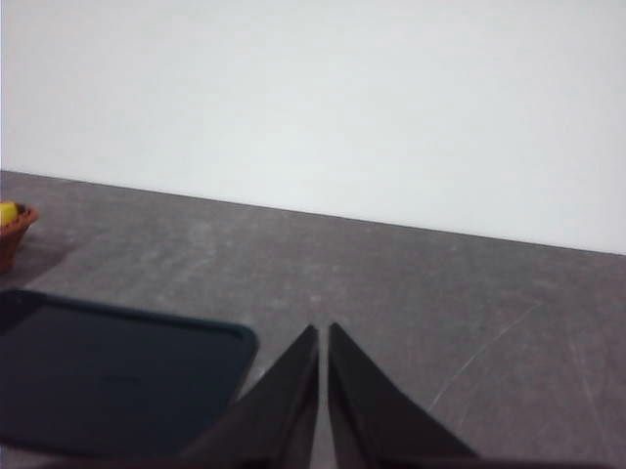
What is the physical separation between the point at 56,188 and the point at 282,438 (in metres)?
0.799

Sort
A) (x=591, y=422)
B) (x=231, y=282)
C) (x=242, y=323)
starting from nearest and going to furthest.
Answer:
(x=591, y=422), (x=242, y=323), (x=231, y=282)

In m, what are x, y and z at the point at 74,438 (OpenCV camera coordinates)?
(-0.167, 0.139, 0.299)

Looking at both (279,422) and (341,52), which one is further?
(341,52)

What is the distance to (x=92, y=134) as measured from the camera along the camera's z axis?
2.416ft

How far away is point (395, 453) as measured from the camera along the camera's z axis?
65 mm

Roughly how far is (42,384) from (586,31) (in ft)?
2.429

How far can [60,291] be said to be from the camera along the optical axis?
461mm

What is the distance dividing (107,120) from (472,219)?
2.022ft

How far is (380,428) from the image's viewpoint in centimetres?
7.3

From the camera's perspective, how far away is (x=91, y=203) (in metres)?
0.687

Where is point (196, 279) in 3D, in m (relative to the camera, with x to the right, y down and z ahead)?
(-0.145, 0.054, 0.513)

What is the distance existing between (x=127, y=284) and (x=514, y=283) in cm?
47.8

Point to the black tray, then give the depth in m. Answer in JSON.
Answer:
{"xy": [99, 375], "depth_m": 0.356}

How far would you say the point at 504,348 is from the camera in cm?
45.1

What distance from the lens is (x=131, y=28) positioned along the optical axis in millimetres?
666

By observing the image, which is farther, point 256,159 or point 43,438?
point 256,159

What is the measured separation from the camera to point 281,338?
428mm
